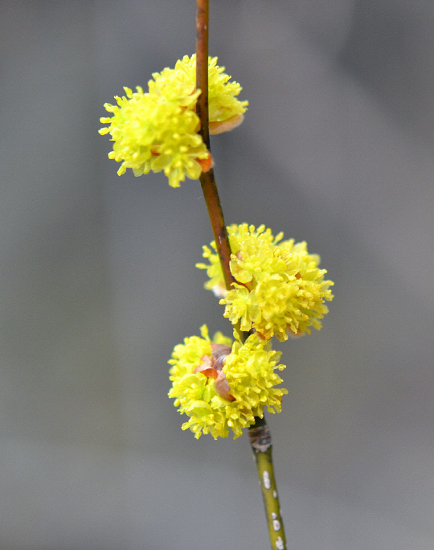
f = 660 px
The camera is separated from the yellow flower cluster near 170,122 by 3 inches.
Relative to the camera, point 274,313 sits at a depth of 4 inches.
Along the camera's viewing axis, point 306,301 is 4 inches out.
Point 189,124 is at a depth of 3 inches.
